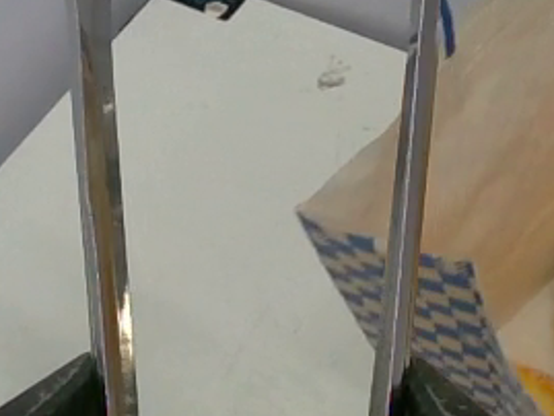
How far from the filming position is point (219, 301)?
650mm

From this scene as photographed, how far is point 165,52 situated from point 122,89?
0.058m

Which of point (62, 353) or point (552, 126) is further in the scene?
point (62, 353)

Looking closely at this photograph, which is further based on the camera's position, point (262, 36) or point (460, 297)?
point (262, 36)

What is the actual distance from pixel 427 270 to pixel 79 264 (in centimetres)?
48.9

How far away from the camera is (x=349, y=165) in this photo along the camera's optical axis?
32.0 centimetres

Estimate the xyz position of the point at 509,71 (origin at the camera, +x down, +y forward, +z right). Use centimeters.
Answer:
(-6.4, 38.8, 11.0)

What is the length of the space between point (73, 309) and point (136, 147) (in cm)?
17.3

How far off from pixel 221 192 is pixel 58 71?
1.007 ft

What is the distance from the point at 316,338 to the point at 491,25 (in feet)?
1.002

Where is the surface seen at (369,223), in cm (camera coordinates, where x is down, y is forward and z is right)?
(0.6, 30.2, 3.5)

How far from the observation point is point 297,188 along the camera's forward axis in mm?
685

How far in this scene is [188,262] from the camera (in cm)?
68.4

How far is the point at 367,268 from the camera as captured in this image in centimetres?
32.5

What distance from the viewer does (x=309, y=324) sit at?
0.609m

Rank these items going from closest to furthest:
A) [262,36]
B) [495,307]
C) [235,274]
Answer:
[495,307] → [235,274] → [262,36]

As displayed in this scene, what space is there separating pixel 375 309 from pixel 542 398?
0.168 m

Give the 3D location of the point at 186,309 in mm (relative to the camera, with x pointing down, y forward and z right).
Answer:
(84, 658, -74)

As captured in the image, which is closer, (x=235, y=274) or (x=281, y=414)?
(x=281, y=414)

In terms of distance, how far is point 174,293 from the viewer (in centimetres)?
67.2

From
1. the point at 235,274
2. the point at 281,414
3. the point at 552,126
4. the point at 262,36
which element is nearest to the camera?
the point at 552,126

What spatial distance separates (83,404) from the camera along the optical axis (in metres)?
0.127

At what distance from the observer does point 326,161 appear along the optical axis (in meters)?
0.689
